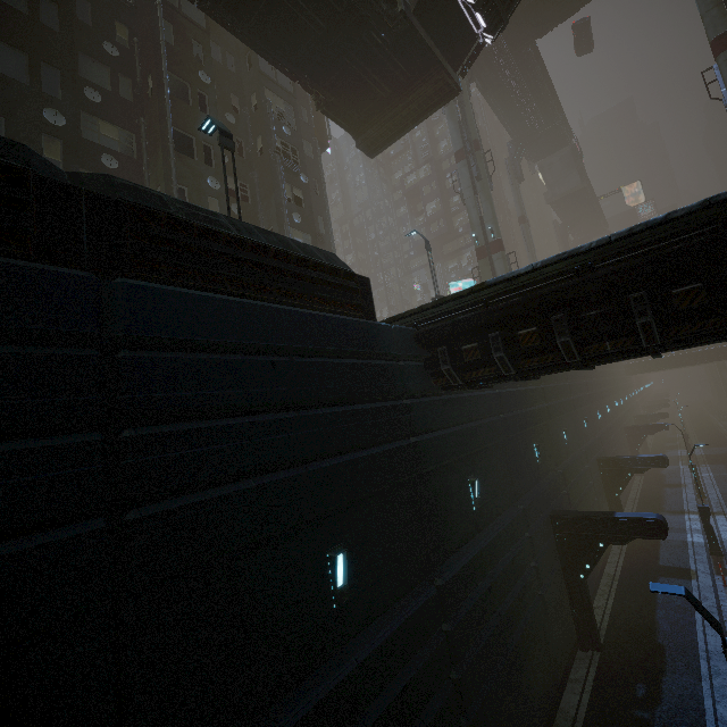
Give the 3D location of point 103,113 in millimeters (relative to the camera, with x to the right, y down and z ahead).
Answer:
(-11470, -11068, 16062)

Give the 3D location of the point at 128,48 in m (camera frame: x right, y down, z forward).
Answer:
(-11.43, -15.37, 17.72)

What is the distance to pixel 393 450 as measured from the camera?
7859 mm

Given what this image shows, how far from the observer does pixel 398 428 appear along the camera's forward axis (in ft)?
26.7

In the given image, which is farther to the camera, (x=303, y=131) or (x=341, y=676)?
(x=303, y=131)

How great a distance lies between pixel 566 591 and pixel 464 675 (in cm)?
922

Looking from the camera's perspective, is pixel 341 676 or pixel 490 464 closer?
pixel 341 676

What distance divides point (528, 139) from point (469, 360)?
49585 mm

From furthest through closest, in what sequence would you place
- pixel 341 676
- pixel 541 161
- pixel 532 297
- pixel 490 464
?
pixel 541 161, pixel 490 464, pixel 532 297, pixel 341 676

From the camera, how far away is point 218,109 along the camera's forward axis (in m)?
21.0

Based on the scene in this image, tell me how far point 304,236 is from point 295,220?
1053 mm

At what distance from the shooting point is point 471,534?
10.0m

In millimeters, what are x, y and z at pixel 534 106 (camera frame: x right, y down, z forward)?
(18901, -28445, 40188)

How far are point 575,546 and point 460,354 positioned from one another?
409 inches

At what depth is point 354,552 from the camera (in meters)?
6.68

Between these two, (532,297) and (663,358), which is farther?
(663,358)

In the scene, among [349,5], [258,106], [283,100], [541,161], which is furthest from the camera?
[541,161]

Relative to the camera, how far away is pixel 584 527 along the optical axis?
13.7 metres

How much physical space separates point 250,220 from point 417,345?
15908mm

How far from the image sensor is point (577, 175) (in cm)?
5206

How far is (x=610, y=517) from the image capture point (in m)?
13.1

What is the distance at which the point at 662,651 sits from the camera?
1299cm

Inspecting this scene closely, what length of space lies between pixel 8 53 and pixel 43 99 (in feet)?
5.35
